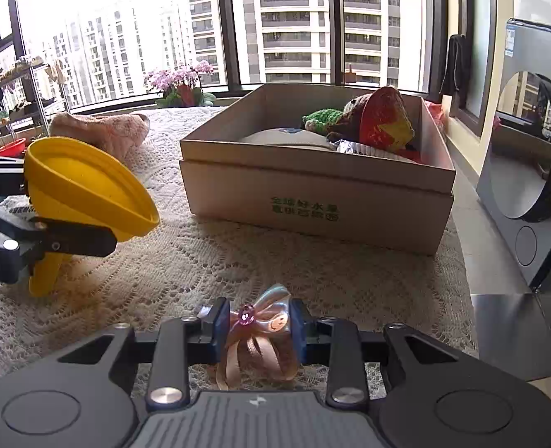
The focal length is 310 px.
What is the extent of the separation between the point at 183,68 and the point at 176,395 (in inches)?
76.24

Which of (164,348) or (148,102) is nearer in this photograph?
(164,348)

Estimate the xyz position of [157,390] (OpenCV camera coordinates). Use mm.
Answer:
(-27, 38, 60)

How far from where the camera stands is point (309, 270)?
0.673 feet

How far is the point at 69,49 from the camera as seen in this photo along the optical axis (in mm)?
1802

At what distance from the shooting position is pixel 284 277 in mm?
201

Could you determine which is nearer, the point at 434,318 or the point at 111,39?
the point at 434,318

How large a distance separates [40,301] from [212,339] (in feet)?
0.570

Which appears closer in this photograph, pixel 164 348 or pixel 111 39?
pixel 164 348

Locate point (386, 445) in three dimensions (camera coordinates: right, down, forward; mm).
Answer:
(22, 41, 44)

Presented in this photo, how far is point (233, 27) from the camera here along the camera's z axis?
169.3 cm

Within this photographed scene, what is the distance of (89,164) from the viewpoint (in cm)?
19.9

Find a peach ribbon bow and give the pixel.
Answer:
[260, 327]

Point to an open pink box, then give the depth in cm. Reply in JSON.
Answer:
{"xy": [316, 205], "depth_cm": 21.9}

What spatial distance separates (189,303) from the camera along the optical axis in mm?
182

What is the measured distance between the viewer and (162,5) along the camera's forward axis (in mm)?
1626

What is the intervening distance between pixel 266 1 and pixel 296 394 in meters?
2.093

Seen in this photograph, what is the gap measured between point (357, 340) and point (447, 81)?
6.240ft

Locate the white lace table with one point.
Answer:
[212,259]

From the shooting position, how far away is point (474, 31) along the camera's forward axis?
3.734 ft
